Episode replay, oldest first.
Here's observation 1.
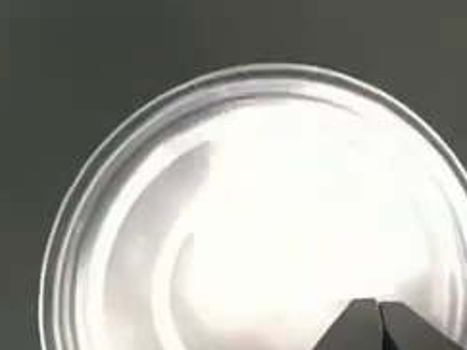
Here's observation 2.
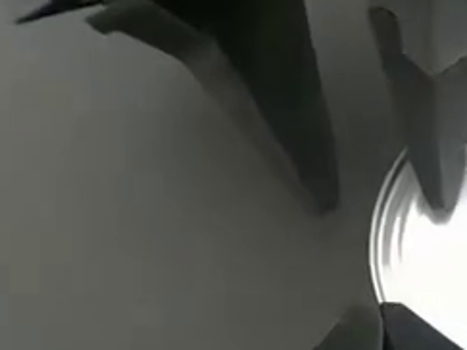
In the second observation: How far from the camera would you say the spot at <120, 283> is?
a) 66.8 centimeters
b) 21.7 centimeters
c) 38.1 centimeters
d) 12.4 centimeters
b
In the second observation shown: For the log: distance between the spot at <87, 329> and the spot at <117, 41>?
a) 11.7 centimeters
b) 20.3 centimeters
a
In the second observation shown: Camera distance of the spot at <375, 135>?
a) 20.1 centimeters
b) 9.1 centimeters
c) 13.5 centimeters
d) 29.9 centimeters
a
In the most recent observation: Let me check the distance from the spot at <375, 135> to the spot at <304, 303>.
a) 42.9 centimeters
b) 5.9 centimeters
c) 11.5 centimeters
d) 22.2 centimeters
b
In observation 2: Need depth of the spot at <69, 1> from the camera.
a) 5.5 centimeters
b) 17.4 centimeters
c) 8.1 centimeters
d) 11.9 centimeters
b
